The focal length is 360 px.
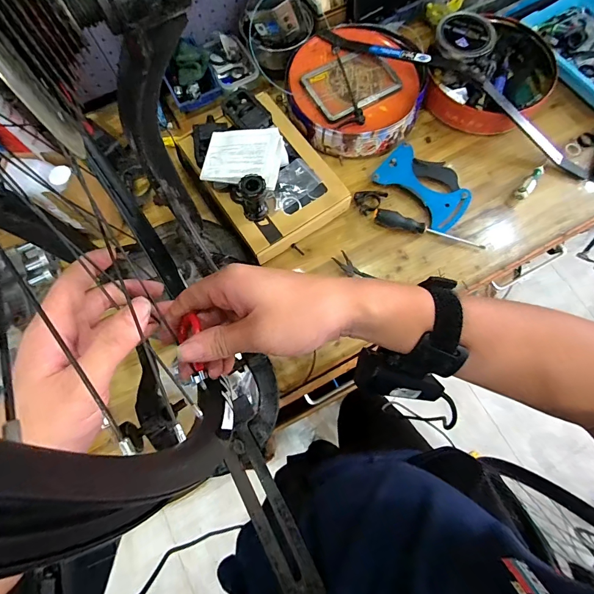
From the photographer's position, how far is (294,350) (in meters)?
0.241

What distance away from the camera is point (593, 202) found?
75.5cm

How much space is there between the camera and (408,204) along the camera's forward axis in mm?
745

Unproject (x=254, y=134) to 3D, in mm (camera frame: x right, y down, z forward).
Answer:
(-82, -313, 659)

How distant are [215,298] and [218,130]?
22.01 inches

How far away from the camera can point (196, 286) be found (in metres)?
0.262

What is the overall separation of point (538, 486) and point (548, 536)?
0.240 meters

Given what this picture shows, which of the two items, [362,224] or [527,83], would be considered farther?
[527,83]

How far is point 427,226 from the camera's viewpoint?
0.739 m

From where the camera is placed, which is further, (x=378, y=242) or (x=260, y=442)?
(x=378, y=242)

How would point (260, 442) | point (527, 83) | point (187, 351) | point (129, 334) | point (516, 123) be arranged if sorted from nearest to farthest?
point (129, 334), point (187, 351), point (260, 442), point (516, 123), point (527, 83)

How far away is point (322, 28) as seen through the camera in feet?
2.466

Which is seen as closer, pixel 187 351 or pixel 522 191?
pixel 187 351

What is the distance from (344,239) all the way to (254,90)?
0.437 metres

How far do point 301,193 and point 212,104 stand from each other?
336mm

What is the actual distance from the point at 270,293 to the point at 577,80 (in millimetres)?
963

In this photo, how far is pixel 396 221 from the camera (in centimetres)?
72.1

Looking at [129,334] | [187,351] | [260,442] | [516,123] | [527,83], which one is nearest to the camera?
[129,334]

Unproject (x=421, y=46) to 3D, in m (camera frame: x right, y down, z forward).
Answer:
(0.270, -0.545, 0.742)

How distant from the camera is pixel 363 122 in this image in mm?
688

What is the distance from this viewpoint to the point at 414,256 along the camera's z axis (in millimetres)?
720

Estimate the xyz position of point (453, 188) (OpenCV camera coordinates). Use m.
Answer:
(0.327, -0.229, 0.744)

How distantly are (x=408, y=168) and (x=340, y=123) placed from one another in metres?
0.171
